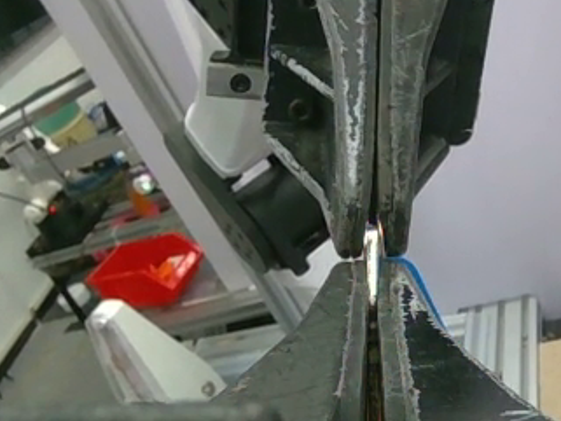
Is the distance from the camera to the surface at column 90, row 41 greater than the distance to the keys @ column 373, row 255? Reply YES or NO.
YES
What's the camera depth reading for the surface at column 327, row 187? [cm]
17.4 cm
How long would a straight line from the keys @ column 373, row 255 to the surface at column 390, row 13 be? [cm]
5.4 cm
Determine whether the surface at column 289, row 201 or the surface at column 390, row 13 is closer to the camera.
The surface at column 390, row 13
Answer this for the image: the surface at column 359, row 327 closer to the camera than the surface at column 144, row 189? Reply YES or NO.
YES
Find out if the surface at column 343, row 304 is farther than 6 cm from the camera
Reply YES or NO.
YES
